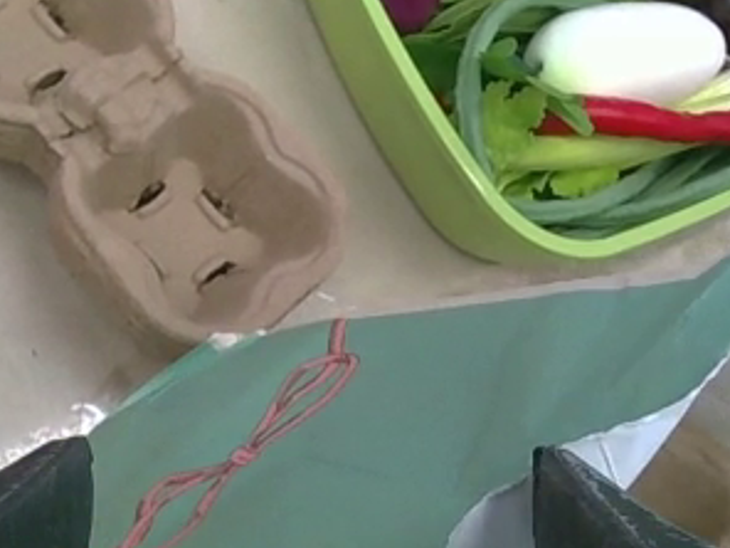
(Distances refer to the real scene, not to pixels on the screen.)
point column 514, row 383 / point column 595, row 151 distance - 13.3 inches.
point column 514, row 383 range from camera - 7.2 inches.
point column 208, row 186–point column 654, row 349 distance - 11.4 inches.
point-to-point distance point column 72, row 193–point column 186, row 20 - 6.5 inches.
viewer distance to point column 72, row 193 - 14.0 inches.
